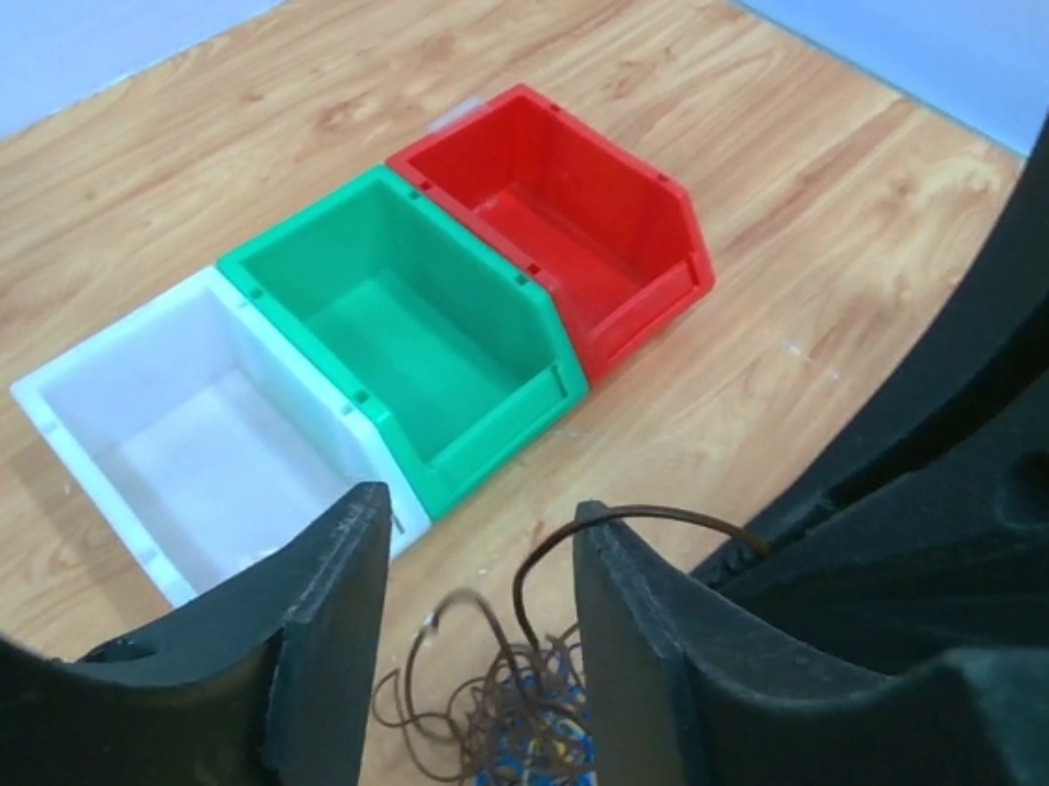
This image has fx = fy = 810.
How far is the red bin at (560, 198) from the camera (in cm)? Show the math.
True span ≈ 18.2 cm
Edge pixels: (475, 112), (669, 319)
Span in the image = √((669 − 475)² + (319 − 112)²) = 284 px
Distance = focal length × true span / span in the image = 810 × 18.2 / 284 = 51.9 cm
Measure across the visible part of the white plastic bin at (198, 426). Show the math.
True span ≈ 11.8 cm
Edge pixels: (118, 535), (323, 379)
Span in the image = √((323 − 118)² + (535 − 379)²) = 258 px
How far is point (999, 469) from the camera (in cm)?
9.6
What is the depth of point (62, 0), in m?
0.573
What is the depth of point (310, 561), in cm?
10.6
